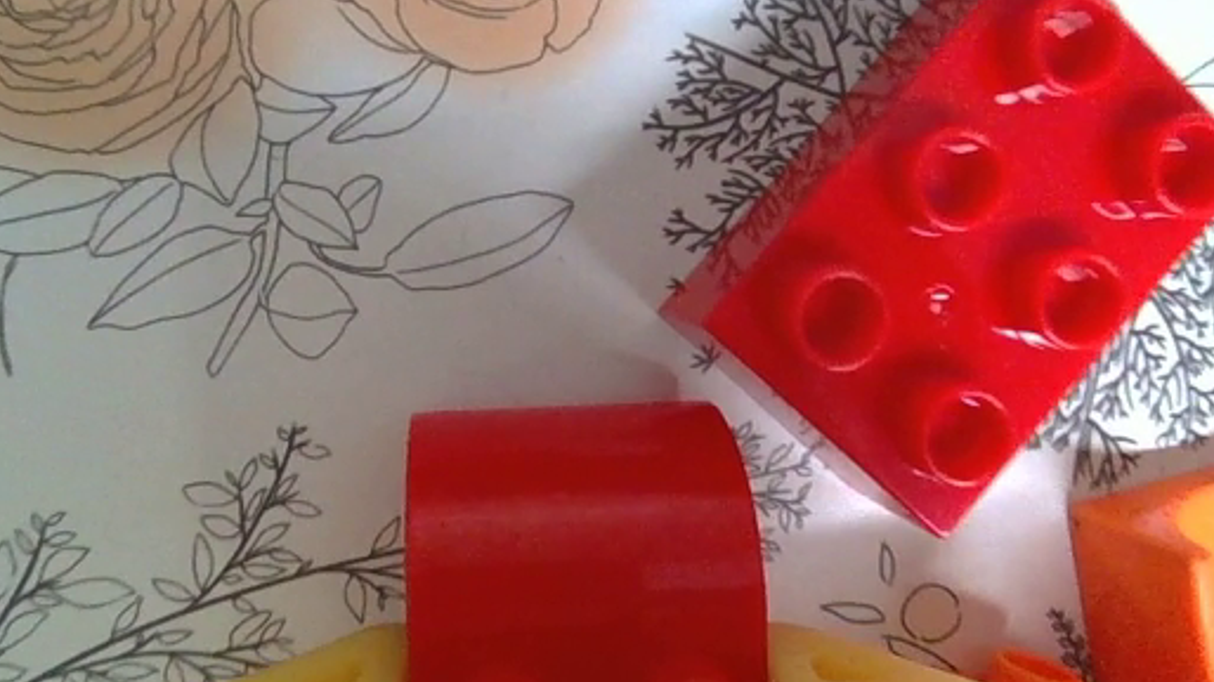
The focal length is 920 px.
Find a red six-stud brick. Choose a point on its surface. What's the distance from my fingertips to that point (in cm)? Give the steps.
Where the fingertips would meet: pixel (587, 668), depth: about 9.4 cm
Red six-stud brick: pixel (964, 223), depth: about 8.0 cm
Ahead = object depth - fingertip depth = 8.0 - 9.4 = -1.4 cm
Right of the fingertips: about 3.3 cm
Down from the fingertips: about -4.4 cm
Straight-line distance = sqrt(ahead^2 + right^2 + down^2) = sqrt((-1.4)^2 + 3.3^2 + (-4.4)^2) = 5.7 cm
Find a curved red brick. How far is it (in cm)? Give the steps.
Location: (584, 565)
Opposite edges: (410, 654), (766, 649)
Apparent size = sqrt((766 - 410)^2 + (654 - 649)^2) = 356 px
Physical size: about 3.0 cm
Distance = focal length * physical size / apparent size = 920 * 3.0 / 356 = 7.8 cm
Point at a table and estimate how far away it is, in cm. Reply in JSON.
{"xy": [90, 473], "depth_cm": 9.4}
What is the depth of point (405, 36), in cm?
9.5
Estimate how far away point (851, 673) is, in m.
0.079
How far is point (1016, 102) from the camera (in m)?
0.082
